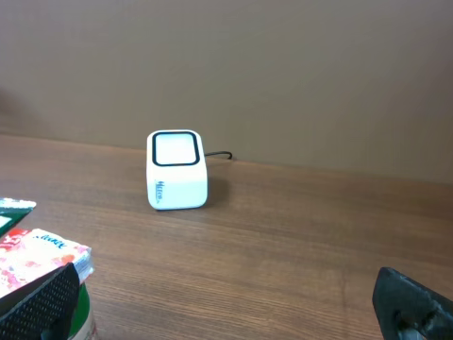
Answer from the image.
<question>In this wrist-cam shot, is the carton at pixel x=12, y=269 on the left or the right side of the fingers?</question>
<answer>left</answer>
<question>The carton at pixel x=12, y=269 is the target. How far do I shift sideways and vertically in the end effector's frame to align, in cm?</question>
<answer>left: 13.8 centimetres / down: 6.9 centimetres</answer>
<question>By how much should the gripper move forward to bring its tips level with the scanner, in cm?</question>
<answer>34.0 centimetres</answer>
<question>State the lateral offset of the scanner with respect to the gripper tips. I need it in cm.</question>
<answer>left: 7.3 centimetres</answer>
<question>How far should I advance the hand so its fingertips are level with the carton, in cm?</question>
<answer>7.9 centimetres</answer>
